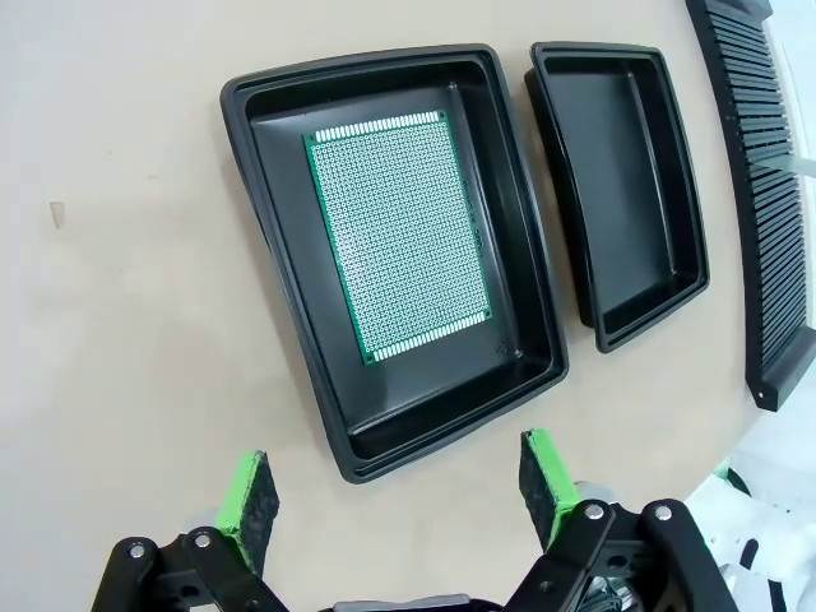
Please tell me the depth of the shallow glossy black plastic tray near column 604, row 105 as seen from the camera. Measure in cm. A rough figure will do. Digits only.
28
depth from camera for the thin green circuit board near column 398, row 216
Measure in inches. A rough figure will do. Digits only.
9
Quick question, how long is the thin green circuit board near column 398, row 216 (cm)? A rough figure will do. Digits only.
12
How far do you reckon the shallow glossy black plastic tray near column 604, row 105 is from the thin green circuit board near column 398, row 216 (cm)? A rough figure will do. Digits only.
18
